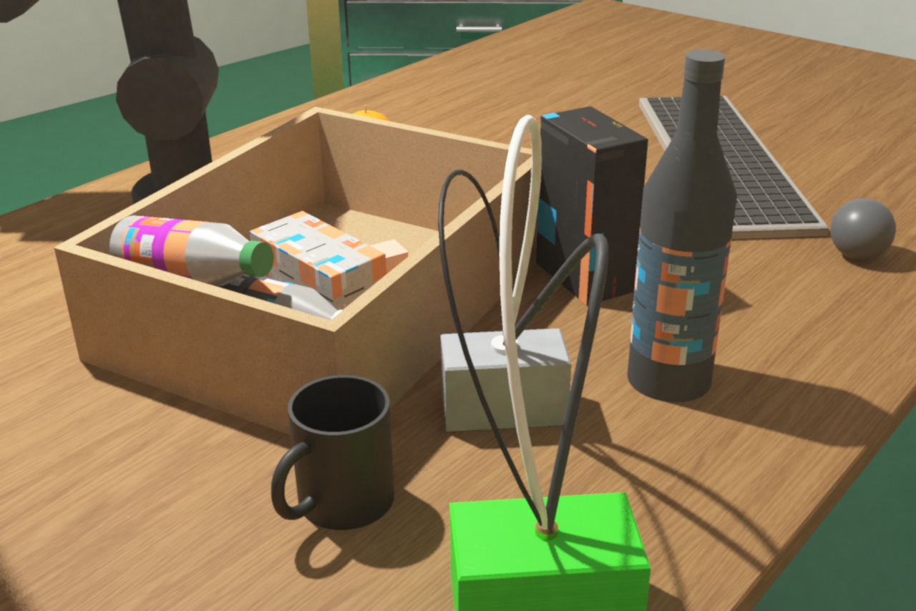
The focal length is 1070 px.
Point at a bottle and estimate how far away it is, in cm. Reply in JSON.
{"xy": [190, 249], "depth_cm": 91.6}
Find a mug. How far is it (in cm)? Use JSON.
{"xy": [338, 461], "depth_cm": 77.2}
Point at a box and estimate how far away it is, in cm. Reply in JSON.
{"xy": [590, 197], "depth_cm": 102.8}
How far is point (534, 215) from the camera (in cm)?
82.0
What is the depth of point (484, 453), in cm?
88.4
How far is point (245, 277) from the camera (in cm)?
96.1
